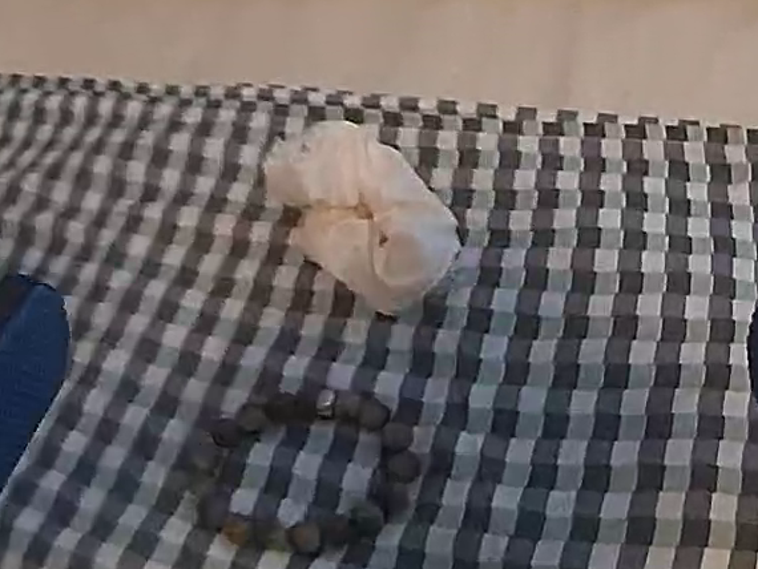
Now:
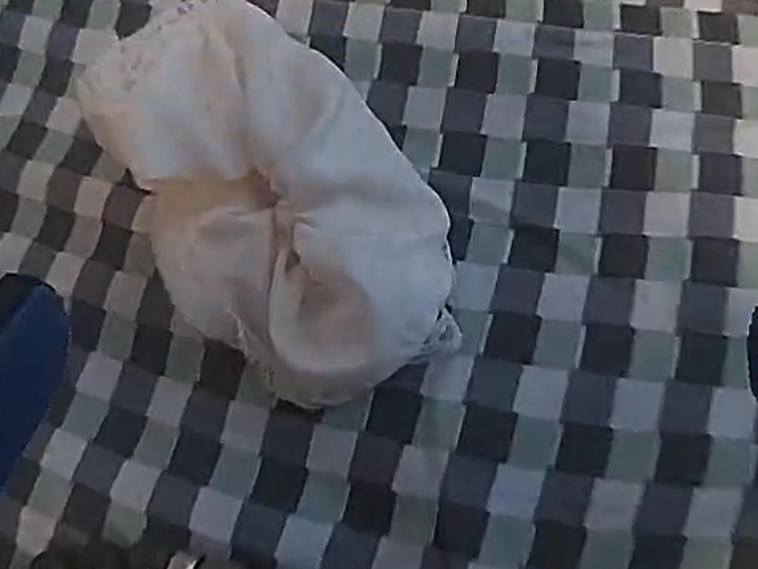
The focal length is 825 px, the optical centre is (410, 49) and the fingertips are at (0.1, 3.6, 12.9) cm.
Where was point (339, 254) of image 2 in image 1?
[407, 229]
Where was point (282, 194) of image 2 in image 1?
[375, 208]
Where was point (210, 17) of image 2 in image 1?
[336, 130]
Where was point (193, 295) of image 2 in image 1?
[332, 262]
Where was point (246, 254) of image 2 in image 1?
[358, 239]
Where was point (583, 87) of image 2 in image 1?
[522, 162]
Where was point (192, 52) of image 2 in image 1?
[329, 146]
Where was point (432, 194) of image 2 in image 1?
[449, 213]
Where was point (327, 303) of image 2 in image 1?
[400, 253]
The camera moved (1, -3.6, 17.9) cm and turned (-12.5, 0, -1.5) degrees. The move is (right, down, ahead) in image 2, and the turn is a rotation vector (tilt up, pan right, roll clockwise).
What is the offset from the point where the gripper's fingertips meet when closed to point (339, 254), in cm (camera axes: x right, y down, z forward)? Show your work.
Same point in image 1: (407, 229)
Lens distortion: small
Without the rotation = (407, 229) rotated by (12.5, 0, 1.5) degrees = (405, 46)
Disparity in y = 46 - 254 = -208 px
Pixels from centre = 46 - 49 = -3 px
Depth = (focal length * move down - pixels from centre * move ahead) / disparity = (825 * (-3.6) - (-3) * 17.9) / (-208) = (-2970 - (-53.7)) / (-208) = -2916.3 / (-208) = 14.0 cm
Right of the camera = (x - centre x) * depth / focal length = (339 - 410) * 14.0 / 825 = -1.2 cm
Down from the camera = (y - centre y) * depth / focal length = (254 - 49) * 14.0 / 825 = 3.5 cm
From the fingertips = (right, down, depth) - fingertips = (-1.2, 3.5, 14.0) - (0.1, 3.6, 12.9) = (-1.3, -0.1, 1.1) cm
Would closing now pinch that exact spot? maybe
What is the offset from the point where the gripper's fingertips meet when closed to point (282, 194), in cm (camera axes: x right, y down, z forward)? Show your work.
Same point in image 1: (375, 208)
Lens distortion: small
Without the rotation = (375, 208) rotated by (12.5, 0, 1.5) degrees = (374, 25)
Disparity in y = 25 - 194 = -169 px
Pixels from centre = 25 - 49 = -24 px
Depth = (focal length * move down - pixels from centre * move ahead) / disparity = (825 * (-3.6) - (-24) * 17.9) / (-169) = (-2970 - (-429.6)) / (-169) = -2540.4 / (-169) = 15.0 cm
Right of the camera = (x - centre x) * depth / focal length = (282 - 410) * 15.0 / 825 = -2.3 cm
Down from the camera = (y - centre y) * depth / focal length = (194 - 49) * 15.0 / 825 = 2.6 cm
From the fingertips = (right, down, depth) - fingertips = (-2.3, 2.6, 15.0) - (0.1, 3.6, 12.9) = (-2.4, -1.0, 2.1) cm
Would closing now pinch that exact spot? no
